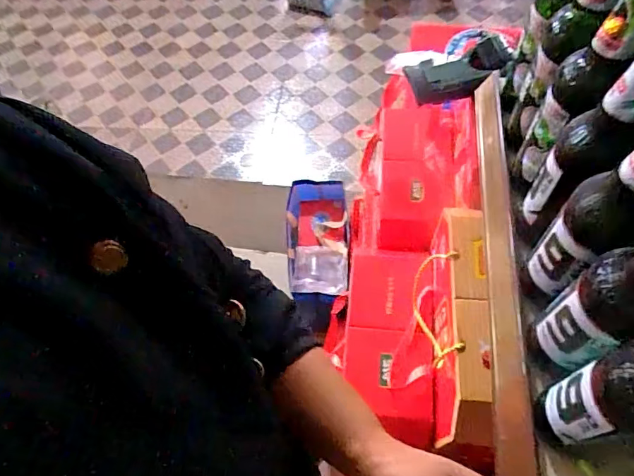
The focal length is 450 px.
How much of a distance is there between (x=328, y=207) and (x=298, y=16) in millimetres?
1632

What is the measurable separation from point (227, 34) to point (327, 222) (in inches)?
66.33

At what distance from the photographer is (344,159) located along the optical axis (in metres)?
1.839

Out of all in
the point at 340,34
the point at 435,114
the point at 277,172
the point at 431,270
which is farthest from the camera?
the point at 340,34

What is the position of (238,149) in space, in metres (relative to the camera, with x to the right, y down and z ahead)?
(-0.336, -0.378, 1.934)

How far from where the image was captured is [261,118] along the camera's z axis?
207.2 centimetres

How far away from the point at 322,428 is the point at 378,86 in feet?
5.997

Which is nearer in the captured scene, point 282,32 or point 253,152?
point 253,152

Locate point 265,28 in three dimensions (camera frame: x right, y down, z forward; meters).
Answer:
(-0.278, -1.121, 2.426)

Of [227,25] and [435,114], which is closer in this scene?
[435,114]

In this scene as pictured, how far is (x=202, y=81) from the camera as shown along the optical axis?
235.4 centimetres

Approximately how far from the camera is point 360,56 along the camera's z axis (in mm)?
2098

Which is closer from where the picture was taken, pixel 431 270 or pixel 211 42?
pixel 431 270

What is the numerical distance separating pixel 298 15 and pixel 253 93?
67.5 cm

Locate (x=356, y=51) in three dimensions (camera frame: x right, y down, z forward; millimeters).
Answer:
(187, -876, 2123)

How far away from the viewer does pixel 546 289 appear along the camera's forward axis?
1.452 ft

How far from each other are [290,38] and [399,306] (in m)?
2.048

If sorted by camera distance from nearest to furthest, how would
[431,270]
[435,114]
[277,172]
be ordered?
[431,270] → [435,114] → [277,172]

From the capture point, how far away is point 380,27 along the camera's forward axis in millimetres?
2158

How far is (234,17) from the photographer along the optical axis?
2.597 meters

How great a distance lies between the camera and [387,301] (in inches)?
30.57

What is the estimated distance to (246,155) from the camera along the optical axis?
6.348ft

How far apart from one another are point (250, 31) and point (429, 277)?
215.8cm
